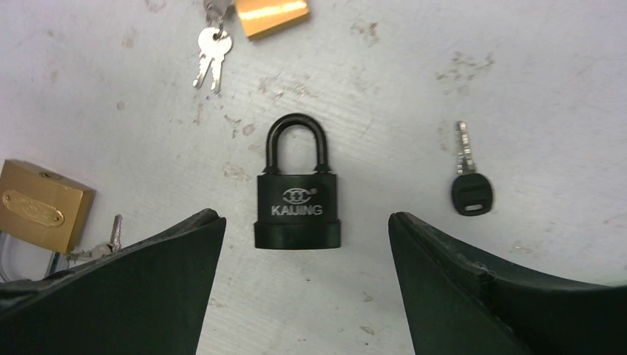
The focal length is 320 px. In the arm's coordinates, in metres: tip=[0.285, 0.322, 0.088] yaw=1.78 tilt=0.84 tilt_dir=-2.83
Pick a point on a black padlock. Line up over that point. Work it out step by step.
Black padlock: pixel (296, 225)
Where the gripper would land: (315, 202)
Gap right in the image ≈ -0.011 m
Gap up in the image ≈ -0.014 m
Image right, in the arm's axes = (cos(yaw), sin(yaw)) = (cos(1.78), sin(1.78)) = (-0.208, 0.978)
Image up, in the arm's axes = (-sin(yaw), cos(yaw)) = (-0.978, -0.208)
Move = gap right × image right + gap up × image up = -0.011 × (-0.208, 0.978) + (-0.014) × (-0.978, -0.208) = (0.016, -0.008) m
Goal = tip + move = (0.285, 0.322) + (0.016, -0.008) = (0.301, 0.314) m
Length of the move = √(0.016² + (-0.008)²) = 0.018 m
Lined up already (within 0.02 m)? 0.018 < 0.02, so yes
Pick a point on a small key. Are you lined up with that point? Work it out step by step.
Small key: pixel (471, 191)
Where the gripper would land: (315, 202)
Gap right in the image ≈ 0.102 m
Gap up in the image ≈ 0.006 m
Image right, in the arm's axes = (cos(yaw), sin(yaw)) = (cos(1.78), sin(1.78)) = (-0.208, 0.978)
Image up, in the arm's axes = (-sin(yaw), cos(yaw)) = (-0.978, -0.208)
Move = gap right × image right + gap up × image up = 0.102 × (-0.208, 0.978) + 0.006 × (-0.978, -0.208) = (-0.027, 0.099) m
Goal = tip + move = (0.285, 0.322) + (-0.027, 0.099) = (0.258, 0.421) m
Length of the move = √((-0.027)² + 0.099²) = 0.103 m
Lined up (within 0.02 m)? 0.103 ≥ 0.02, so no
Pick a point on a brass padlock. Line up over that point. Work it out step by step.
Brass padlock: pixel (46, 200)
Where the gripper would land: (315, 202)
Gap right in the image ≈ -0.198 m
Gap up in the image ≈ -0.002 m
Image right, in the arm's axes = (cos(yaw), sin(yaw)) = (cos(1.78), sin(1.78)) = (-0.208, 0.978)
Image up, in the arm's axes = (-sin(yaw), cos(yaw)) = (-0.978, -0.208)
Move = gap right × image right + gap up × image up = -0.198 × (-0.208, 0.978) + (-0.002) × (-0.978, -0.208) = (0.043, -0.193) m
Goal = tip + move = (0.285, 0.322) + (0.043, -0.193) = (0.328, 0.129) m
Length of the move = √(0.043² + (-0.193)²) = 0.198 m
Lined up already (within 0.02 m)? 0.198 ≥ 0.02, so no
